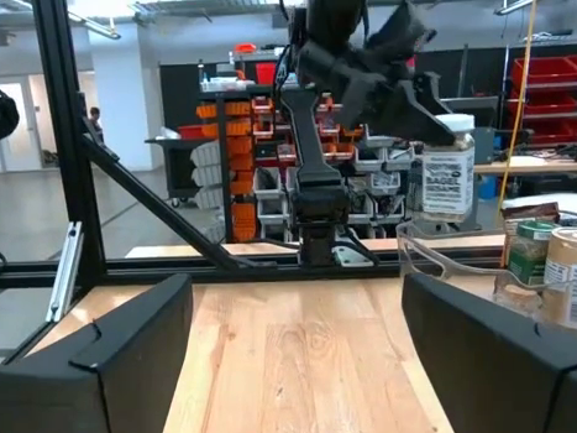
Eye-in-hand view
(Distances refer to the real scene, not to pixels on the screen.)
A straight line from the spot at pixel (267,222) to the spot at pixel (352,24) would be 2.02 meters long.
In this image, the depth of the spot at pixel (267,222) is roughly 2.42 meters.
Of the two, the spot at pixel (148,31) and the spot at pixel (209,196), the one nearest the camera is the spot at pixel (209,196).
